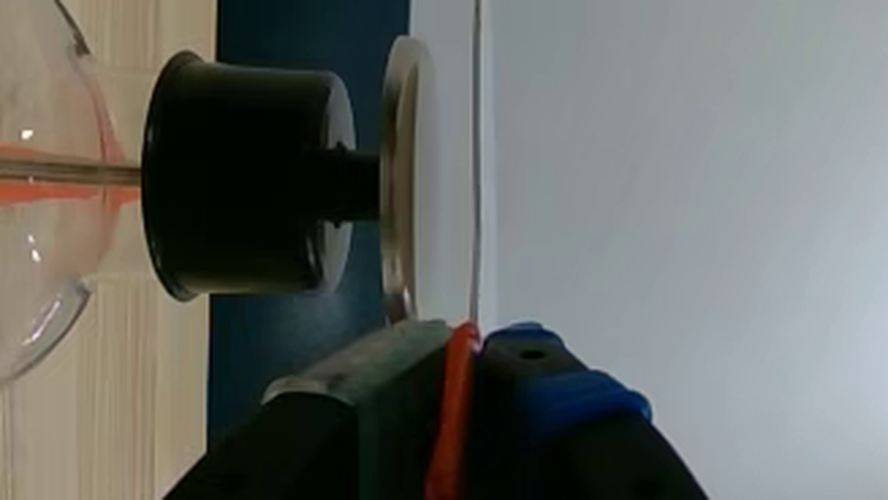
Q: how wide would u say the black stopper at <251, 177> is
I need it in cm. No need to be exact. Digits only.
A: 3
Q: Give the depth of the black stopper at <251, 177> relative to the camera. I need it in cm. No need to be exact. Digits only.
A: 16
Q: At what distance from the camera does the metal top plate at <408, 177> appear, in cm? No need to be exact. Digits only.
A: 15
